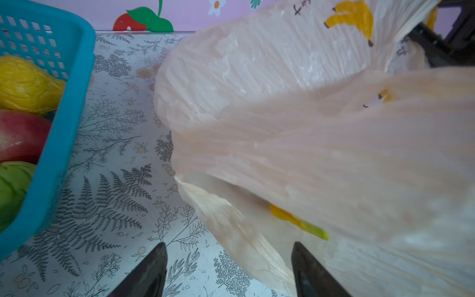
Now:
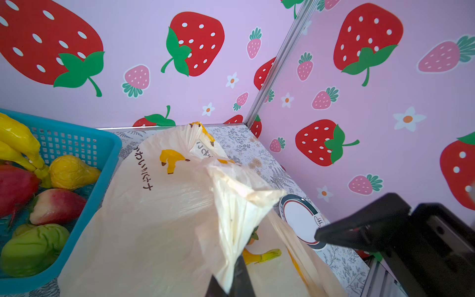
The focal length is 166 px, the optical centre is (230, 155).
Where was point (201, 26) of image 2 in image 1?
out of view
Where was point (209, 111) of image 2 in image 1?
[219, 6]
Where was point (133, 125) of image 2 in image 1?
[114, 27]
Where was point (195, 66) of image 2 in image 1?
out of view
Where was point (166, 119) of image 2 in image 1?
[159, 18]
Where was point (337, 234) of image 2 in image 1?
moved
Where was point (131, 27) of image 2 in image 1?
out of view
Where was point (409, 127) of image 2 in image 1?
out of view
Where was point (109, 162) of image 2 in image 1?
[79, 61]
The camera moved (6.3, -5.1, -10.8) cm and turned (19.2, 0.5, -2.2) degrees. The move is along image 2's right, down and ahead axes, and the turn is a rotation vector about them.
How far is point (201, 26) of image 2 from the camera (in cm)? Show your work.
Match in image 1: out of view, so can't triangulate
Depth by eye ~ 48.0 cm
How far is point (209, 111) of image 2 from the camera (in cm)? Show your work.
Match in image 1: (219, 6)
Lens distortion: small, but non-square pixels can throw off triangulation
Depth by eye ~ 71.7 cm
